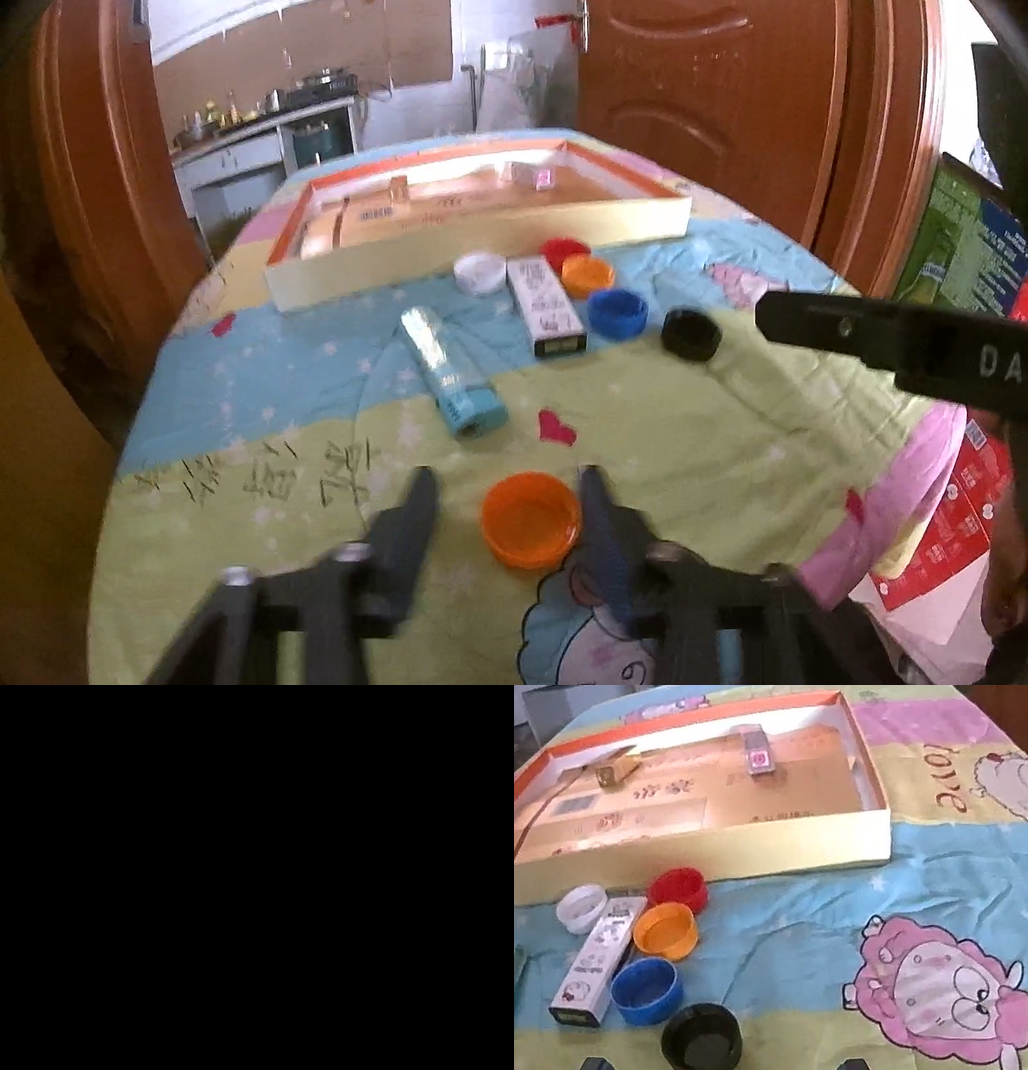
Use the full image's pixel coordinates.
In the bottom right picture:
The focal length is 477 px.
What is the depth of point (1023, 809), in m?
0.26
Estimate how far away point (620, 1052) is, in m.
0.19
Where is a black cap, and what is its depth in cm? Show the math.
Location: (702, 1039)
Edges: (662, 1051), (741, 1036)
Size in pixels = √((741 - 662)² + (1051 - 1036)²) = 80 px
Actual size ≈ 3.1 cm
Depth = focal length × actual size / size in pixels = 477 × 3.1 / 80 = 18.5 cm
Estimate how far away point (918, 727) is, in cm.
37.0
